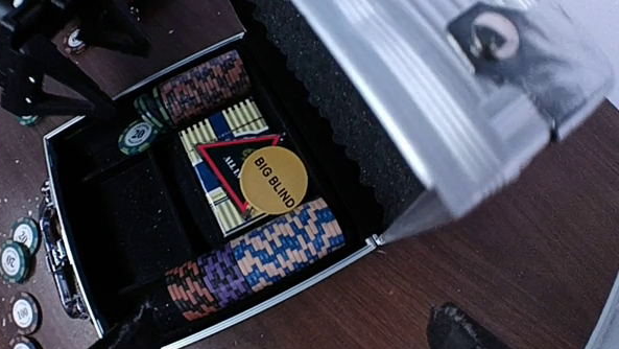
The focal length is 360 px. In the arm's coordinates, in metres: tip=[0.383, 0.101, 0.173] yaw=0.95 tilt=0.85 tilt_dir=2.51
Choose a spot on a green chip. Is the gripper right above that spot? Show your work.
Green chip: at (12, 254)
Going straight down, the gripper lands at: (294, 310)
Gap right in the image ≈ -0.257 m
Gap up in the image ≈ 0.023 m
Image right, in the arm's axes = (cos(yaw), sin(yaw)) = (cos(0.95), sin(0.95)) = (0.582, 0.813)
Image up, in the arm's axes = (-sin(yaw), cos(yaw)) = (-0.813, 0.582)
Move = gap right × image right + gap up × image up = -0.257 × (0.582, 0.813) + 0.023 × (-0.813, 0.582) = (-0.168, -0.196) m
Target = tip + move = (0.383, 0.101) + (-0.168, -0.196) = (0.215, -0.095) m
Distance to move = √((-0.168)² + (-0.196)²) = 0.258 m
Lined up (within 0.02 m)? 0.258 ≥ 0.02, so no
